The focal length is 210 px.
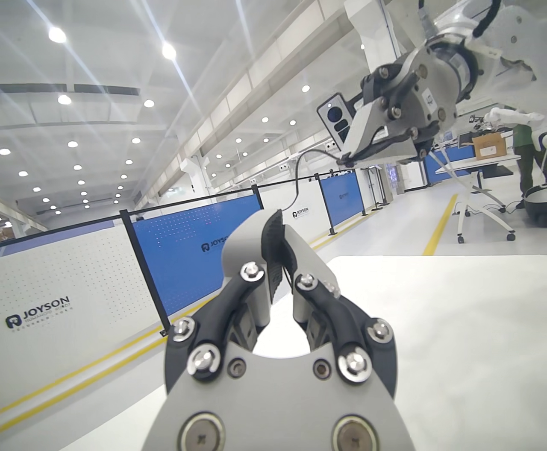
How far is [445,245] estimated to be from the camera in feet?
6.259

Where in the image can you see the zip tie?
[298,171]

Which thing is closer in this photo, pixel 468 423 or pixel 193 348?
pixel 193 348

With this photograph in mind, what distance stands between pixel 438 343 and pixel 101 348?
2.144m

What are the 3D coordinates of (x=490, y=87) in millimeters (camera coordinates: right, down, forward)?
(202, -132, 170)

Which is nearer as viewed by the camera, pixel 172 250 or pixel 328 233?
pixel 172 250

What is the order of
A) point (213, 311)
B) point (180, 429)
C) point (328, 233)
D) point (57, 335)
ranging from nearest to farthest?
point (180, 429)
point (213, 311)
point (57, 335)
point (328, 233)

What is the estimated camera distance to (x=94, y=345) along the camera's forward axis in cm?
145.8

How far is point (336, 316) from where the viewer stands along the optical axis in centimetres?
7.3

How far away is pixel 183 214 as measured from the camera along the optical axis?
6.623 ft

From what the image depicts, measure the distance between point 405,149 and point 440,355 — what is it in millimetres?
327

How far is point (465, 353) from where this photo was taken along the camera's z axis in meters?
0.273

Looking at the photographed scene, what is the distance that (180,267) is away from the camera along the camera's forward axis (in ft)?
6.395

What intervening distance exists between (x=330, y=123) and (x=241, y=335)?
0.257m

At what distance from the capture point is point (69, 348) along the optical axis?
1358 millimetres

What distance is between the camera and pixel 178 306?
1.893 m

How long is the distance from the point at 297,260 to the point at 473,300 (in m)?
0.468

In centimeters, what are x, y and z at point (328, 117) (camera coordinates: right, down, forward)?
(6.3, -13.5, 25.1)
